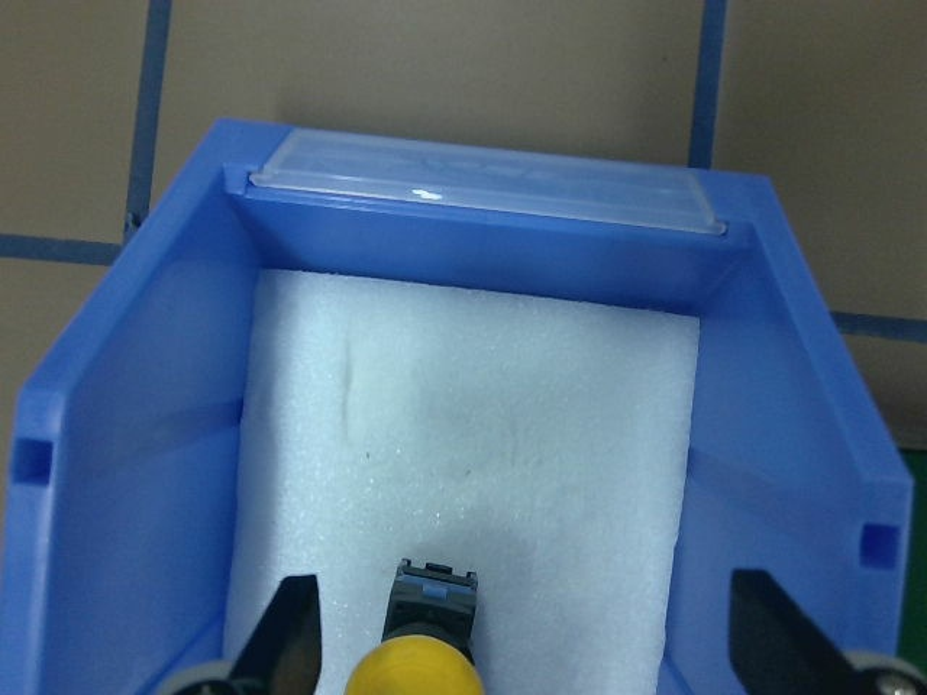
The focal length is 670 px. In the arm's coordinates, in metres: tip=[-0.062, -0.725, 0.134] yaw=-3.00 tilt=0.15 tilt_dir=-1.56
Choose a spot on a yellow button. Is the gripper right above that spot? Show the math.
Yellow button: pixel (413, 665)
Where the gripper would land: (497, 510)
Offset right in the picture: about -0.028 m
Offset up in the picture: about -0.024 m
Picture right, in the arm's axes = (cos(yaw), sin(yaw)) = (cos(-3.00), sin(-3.00)) = (-0.990, -0.141)
Picture up, in the arm's axes = (-sin(yaw), cos(yaw)) = (0.141, -0.990)
Move = offset right * picture right + offset up * picture up = -0.028 * (-0.990, -0.141) + (-0.024) * (0.141, -0.990) = (0.024, 0.028) m
Target = tip + move = (-0.062, -0.725) + (0.024, 0.028) = (-0.038, -0.697) m
Distance to move = sqrt(0.024^2 + 0.028^2) = 0.037 m
Lined up (within 0.02 m)? 0.037 >= 0.02, so no
